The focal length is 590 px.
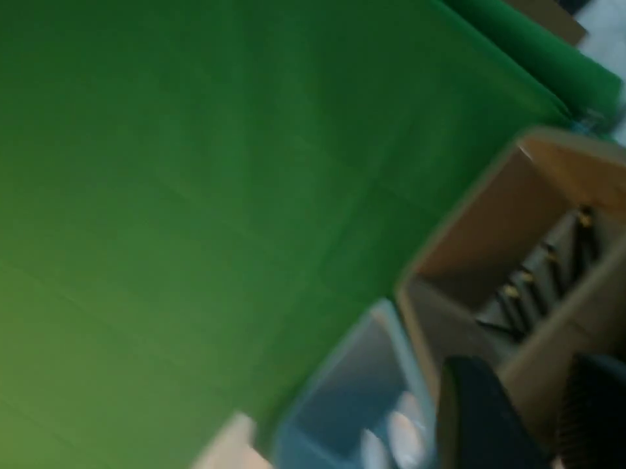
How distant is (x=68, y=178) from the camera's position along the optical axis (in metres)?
0.648

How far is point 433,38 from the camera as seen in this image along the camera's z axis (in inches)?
23.62

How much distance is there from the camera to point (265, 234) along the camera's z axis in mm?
665

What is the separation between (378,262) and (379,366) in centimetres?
12.1

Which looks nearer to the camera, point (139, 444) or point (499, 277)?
point (499, 277)

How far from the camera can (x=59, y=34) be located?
60.4 centimetres

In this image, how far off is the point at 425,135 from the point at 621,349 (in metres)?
0.314

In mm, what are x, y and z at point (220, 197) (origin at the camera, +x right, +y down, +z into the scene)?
(-103, -41, 652)

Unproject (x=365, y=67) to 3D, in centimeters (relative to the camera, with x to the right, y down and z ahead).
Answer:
(5.4, -17.1, 60.9)

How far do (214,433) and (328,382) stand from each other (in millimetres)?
170

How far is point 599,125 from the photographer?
63.1cm

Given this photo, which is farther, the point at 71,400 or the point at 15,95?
the point at 71,400

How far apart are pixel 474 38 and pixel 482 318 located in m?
0.288

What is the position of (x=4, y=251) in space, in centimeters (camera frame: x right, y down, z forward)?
(-35.3, 2.0, 67.6)

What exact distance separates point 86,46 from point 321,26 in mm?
240

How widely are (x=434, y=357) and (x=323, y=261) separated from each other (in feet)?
0.729

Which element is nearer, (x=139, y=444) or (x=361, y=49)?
(x=361, y=49)

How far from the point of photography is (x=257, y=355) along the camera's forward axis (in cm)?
71.0

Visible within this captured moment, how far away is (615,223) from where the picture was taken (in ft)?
1.721

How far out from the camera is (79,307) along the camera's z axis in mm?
695

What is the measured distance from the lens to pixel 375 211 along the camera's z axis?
0.656m
